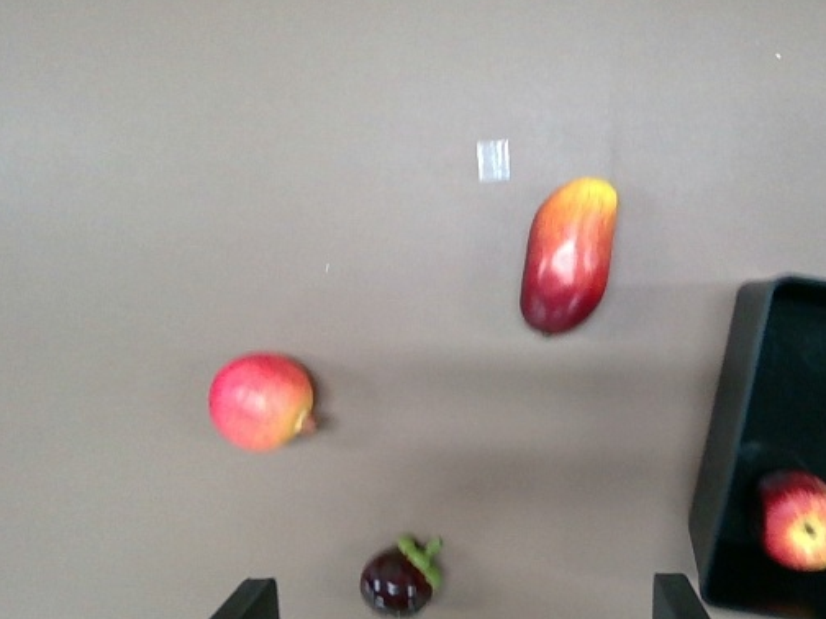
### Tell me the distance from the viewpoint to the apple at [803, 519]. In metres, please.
0.477 m

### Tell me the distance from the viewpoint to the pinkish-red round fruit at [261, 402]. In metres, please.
0.485 m

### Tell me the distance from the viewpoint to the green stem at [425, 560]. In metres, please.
0.533 m

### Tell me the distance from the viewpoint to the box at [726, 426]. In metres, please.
0.460 m

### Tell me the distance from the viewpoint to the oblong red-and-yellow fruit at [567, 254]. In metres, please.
0.456 m

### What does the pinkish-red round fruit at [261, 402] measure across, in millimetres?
79 mm

